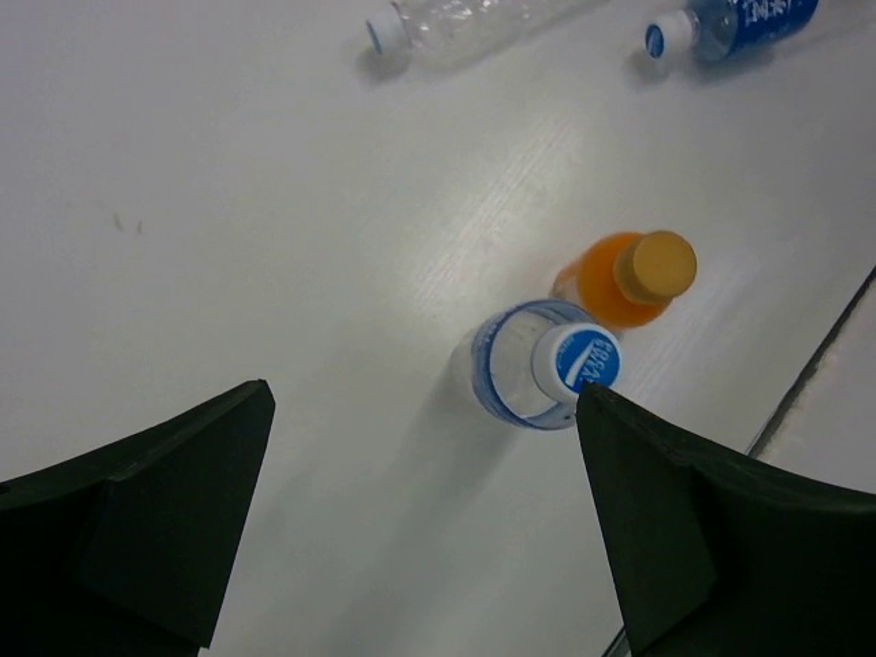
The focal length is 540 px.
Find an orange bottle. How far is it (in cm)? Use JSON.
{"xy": [631, 274], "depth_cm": 29.9}
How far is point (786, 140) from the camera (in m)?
0.432
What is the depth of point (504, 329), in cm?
24.4
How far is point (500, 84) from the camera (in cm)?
42.2
